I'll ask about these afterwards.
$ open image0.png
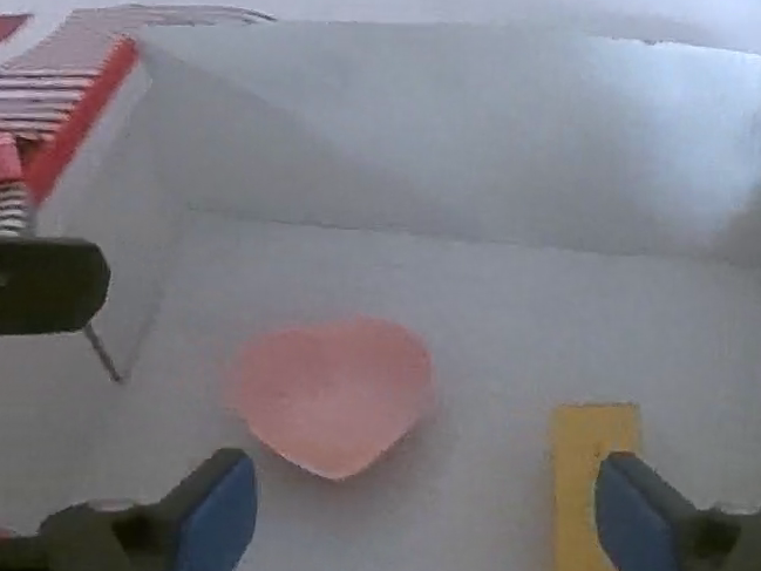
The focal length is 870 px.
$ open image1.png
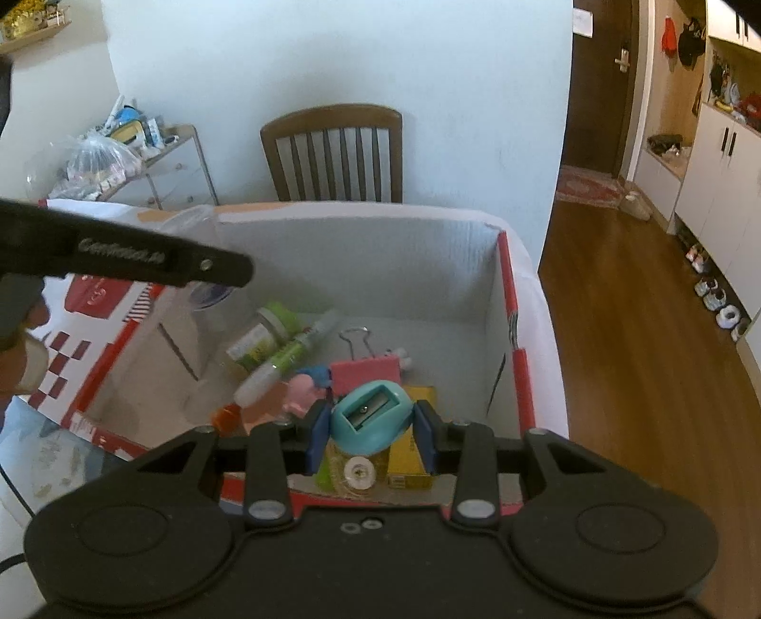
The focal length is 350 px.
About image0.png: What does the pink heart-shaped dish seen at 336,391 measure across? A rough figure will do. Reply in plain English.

Edge to edge, the pink heart-shaped dish seen at 336,391 spans 72 millimetres.

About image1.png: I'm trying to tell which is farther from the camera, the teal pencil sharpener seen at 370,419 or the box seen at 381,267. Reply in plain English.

Of the teal pencil sharpener seen at 370,419 and the box seen at 381,267, the more remote from the camera is the box.

